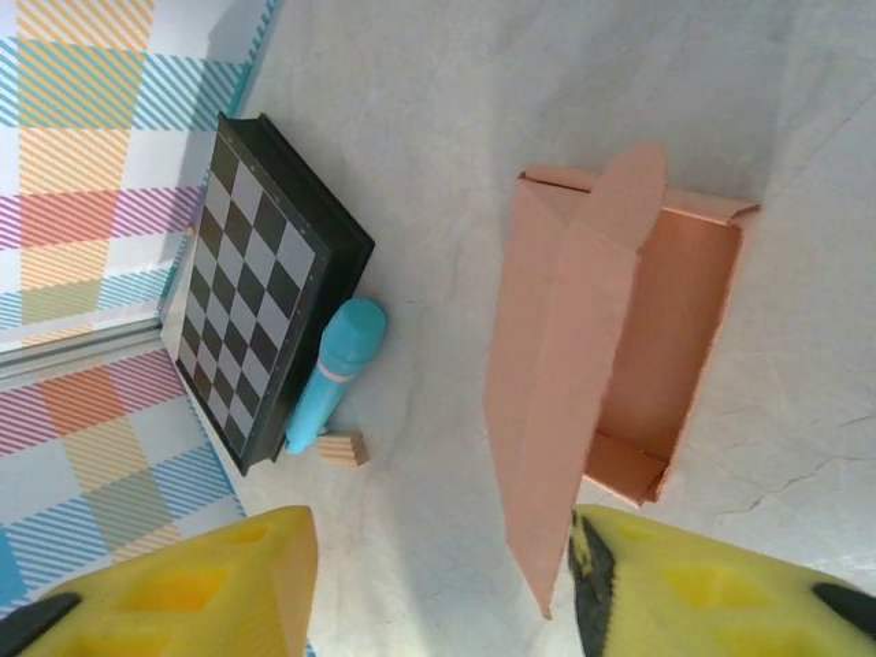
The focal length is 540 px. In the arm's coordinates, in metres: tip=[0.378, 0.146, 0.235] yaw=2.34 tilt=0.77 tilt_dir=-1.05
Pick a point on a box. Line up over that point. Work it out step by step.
Box: pixel (602, 356)
Spot straight below the gripper: (765, 303)
Gap right in the picture ≈ -0.016 m
Gap up in the picture ≈ 0.005 m (measured parallel to the ground, though from here the point appears below the landing spot)
Picture right, in the arm's axes = (cos(yaw), sin(yaw)) = (cos(2.34), sin(2.34)) = (-0.696, 0.718)
Picture up, in the arm's axes = (-sin(yaw), cos(yaw)) = (-0.718, -0.696)
Move = gap right × picture right + gap up × picture up = -0.016 × (-0.696, 0.718) + 0.005 × (-0.718, -0.696) = (0.008, -0.015) m
Target = tip + move = (0.378, 0.146) + (0.008, -0.015) = (0.386, 0.131) m
Distance to move = √(0.008² + (-0.015)²) = 0.017 m
Lined up already (within 0.02 m)? 0.017 < 0.02, so yes
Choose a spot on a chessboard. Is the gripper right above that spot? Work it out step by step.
Chessboard: pixel (267, 274)
Spot straight below the gripper: (765, 303)
Gap right in the picture ≈ -0.370 m
Gap up in the picture ≈ -0.022 m (measured parallel to the ground, though from here the point appears above the landing spot)
Picture right, in the arm's axes = (cos(yaw), sin(yaw)) = (cos(2.34), sin(2.34)) = (-0.696, 0.718)
Picture up, in the arm's axes = (-sin(yaw), cos(yaw)) = (-0.718, -0.696)
Move = gap right × picture right + gap up × picture up = -0.370 × (-0.696, 0.718) + (-0.022) × (-0.718, -0.696) = (0.273, -0.250) m
Target = tip + move = (0.378, 0.146) + (0.273, -0.250) = (0.651, -0.104) m
Distance to move = √(0.273² + (-0.250)²) = 0.370 m
Lined up (within 0.02 m)? 0.370 ≥ 0.02, so no
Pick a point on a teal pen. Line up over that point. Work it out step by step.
Teal pen: pixel (337, 370)
Spot straight below the gripper: (765, 303)
Gap right in the picture ≈ -0.286 m
Gap up in the picture ≈ -0.092 m
Picture right, in the arm's axes = (cos(yaw), sin(yaw)) = (cos(2.34), sin(2.34)) = (-0.696, 0.718)
Picture up, in the arm's axes = (-sin(yaw), cos(yaw)) = (-0.718, -0.696)
Move = gap right × picture right + gap up × picture up = -0.286 × (-0.696, 0.718) + (-0.092) × (-0.718, -0.696) = (0.265, -0.141) m
Target = tip + move = (0.378, 0.146) + (0.265, -0.141) = (0.643, 0.005) m
Distance to move = √(0.265² + (-0.141)²) = 0.300 m
Lined up already (within 0.02 m)? 0.300 ≥ 0.02, so no
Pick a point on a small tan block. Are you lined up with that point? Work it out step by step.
Small tan block: pixel (342, 448)
Spot straight below the gripper: (765, 303)
Gap right in the picture ≈ -0.324 m
Gap up in the picture ≈ -0.188 m
Picture right, in the arm's axes = (cos(yaw), sin(yaw)) = (cos(2.34), sin(2.34)) = (-0.696, 0.718)
Picture up, in the arm's axes = (-sin(yaw), cos(yaw)) = (-0.718, -0.696)
Move = gap right × picture right + gap up × picture up = -0.324 × (-0.696, 0.718) + (-0.188) × (-0.718, -0.696) = (0.360, -0.102) m
Target = tip + move = (0.378, 0.146) + (0.360, -0.102) = (0.738, 0.044) m
Distance to move = √(0.360² + (-0.102)²) = 0.374 m
Lined up (within 0.02 m)? 0.374 ≥ 0.02, so no
